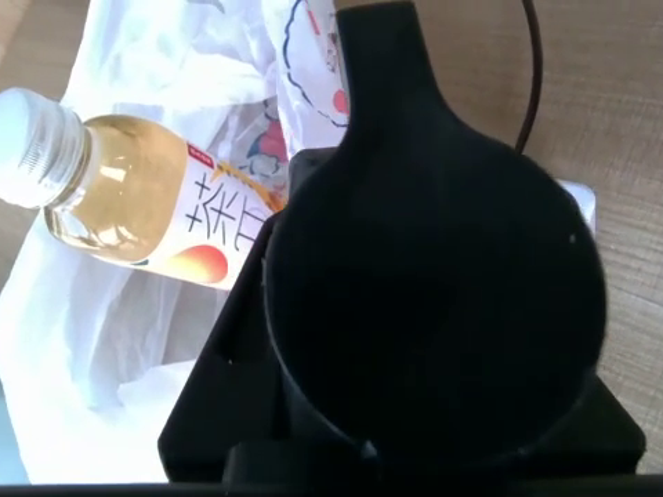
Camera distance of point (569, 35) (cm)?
approximately 26.3 cm

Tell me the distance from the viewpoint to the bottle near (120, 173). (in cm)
approximately 17.8 cm

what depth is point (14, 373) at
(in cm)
approximately 27.6 cm

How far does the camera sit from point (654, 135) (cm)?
approximately 22.8 cm

